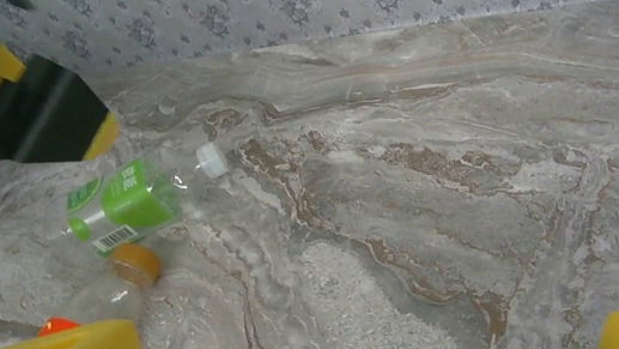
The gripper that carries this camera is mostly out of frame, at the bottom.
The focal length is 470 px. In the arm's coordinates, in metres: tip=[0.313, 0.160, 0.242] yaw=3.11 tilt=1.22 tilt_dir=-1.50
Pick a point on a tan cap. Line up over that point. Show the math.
Tan cap: pixel (133, 256)
Where the gripper would land: below the image
Error right in the image ≈ -0.243 m
Error up in the image ≈ 0.166 m
Image right, in the arm's axes = (cos(yaw), sin(yaw)) = (cos(3.11), sin(3.11)) = (-1.000, 0.032)
Image up, in the arm's axes = (-sin(yaw), cos(yaw)) = (-0.032, -1.000)
Move = error right × image right + error up × image up = -0.243 × (-1.000, 0.032) + 0.166 × (-0.032, -1.000) = (0.238, -0.174) m
Goal = tip + move = (0.313, 0.160) + (0.238, -0.174) = (0.551, -0.014) m
Distance to move = √(0.238² + (-0.174)²) = 0.295 m
Already lined up (within 0.02 m)? 0.295 ≥ 0.02, so no
